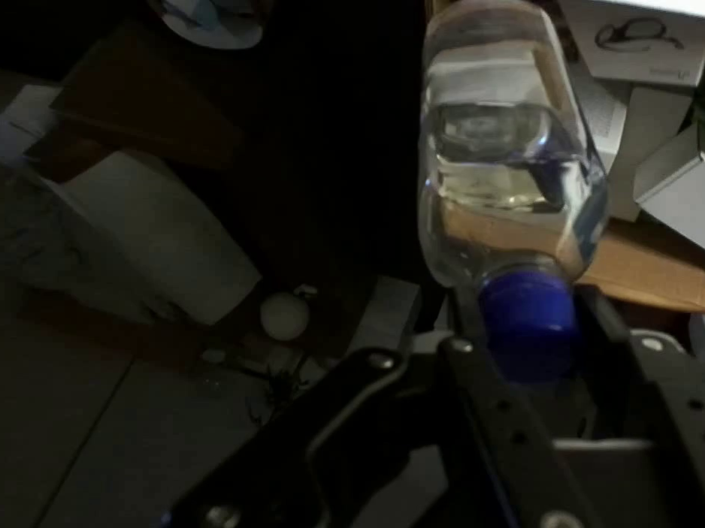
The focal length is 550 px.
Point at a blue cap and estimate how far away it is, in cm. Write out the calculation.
Position in the image: (527, 309)
Edge pixels: (521, 270), (539, 381)
Apparent span = √((539 - 521)² + (381 - 270)²) = 112 px
Physical span ≈ 3.3 cm
Depth = focal length × physical span / apparent span = 550 × 3.3 / 112 = 16.2 cm
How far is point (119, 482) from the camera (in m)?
3.51
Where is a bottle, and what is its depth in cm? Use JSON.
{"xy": [513, 196], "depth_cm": 18.5}
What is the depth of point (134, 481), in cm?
349.1
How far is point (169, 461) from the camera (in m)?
3.50
